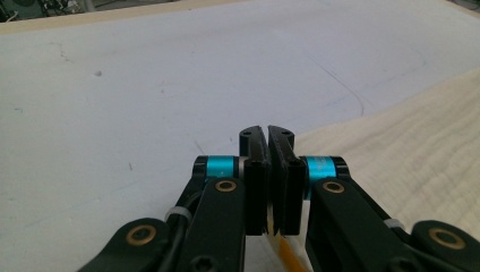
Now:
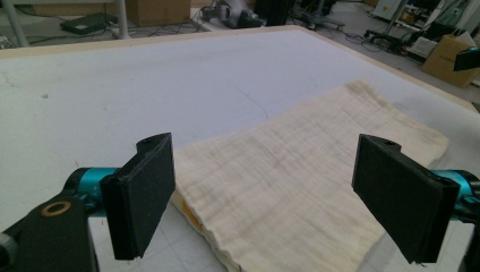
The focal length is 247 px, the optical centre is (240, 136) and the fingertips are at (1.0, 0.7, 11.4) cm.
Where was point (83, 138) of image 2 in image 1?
[138, 131]
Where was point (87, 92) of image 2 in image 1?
[143, 68]
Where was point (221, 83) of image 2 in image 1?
[299, 57]
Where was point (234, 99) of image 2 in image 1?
[317, 80]
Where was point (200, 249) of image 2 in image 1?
out of view
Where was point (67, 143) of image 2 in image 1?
[120, 137]
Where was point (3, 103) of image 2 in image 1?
[57, 82]
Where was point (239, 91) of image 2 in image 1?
[323, 68]
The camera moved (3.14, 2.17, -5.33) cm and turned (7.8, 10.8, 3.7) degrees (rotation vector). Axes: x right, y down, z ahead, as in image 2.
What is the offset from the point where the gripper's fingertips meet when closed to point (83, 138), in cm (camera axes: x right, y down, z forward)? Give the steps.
Match in image 1: (138, 131)
Lens distortion: small
Corrected for the turn = (138, 131) rotated by (-7.8, -10.8, -3.7) degrees = (78, 175)
Disparity in y = 175 - 138 = 37 px
Pixels from centre = 175 - 136 = 39 px
Depth = (focal length * move down - pixels from centre * move ahead) / disparity = (247 * 2.17 - 39 * (-5.33)) / 37 = (535.99 - (-207.87)) / 37 = 743.86 / 37 = 20.1 cm
Right of the camera = (x - centre x) * depth / focal length = (83 - 240) * 20.1 / 247 = -12.8 cm
Down from the camera = (y - centre y) * depth / focal length = (138 - 136) * 20.1 / 247 = 0.2 cm
Offset = (right, down, depth) - fingertips = (-12.8, 0.2, 20.1) - (1.0, 0.7, 11.4) = (-13.8, -0.5, 8.7) cm
Between the fingers? no
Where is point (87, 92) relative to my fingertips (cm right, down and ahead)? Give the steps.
Match in image 1: (143, 68)
Lens distortion: small
Corrected for the turn = (143, 68) rotated by (-7.8, -10.8, -3.7) degrees = (84, 107)
Disparity in y = 107 - 92 = 15 px
Pixels from centre = 107 - 136 = -29 px
Depth = (focal length * move down - pixels from centre * move ahead) / disparity = (247 * 2.17 - (-29) * (-5.33)) / 15 = (535.99 - 154.57) / 15 = 381.42 / 15 = 25.4 cm
Right of the camera ~ -15.9 cm
Down from the camera ~ -4.5 cm
Offset = (right, down, depth) - fingertips = (-15.9, -4.5, 25.4) - (1.0, 0.7, 11.4) = (-16.9, -5.2, 14.0) cm
Between the fingers? no
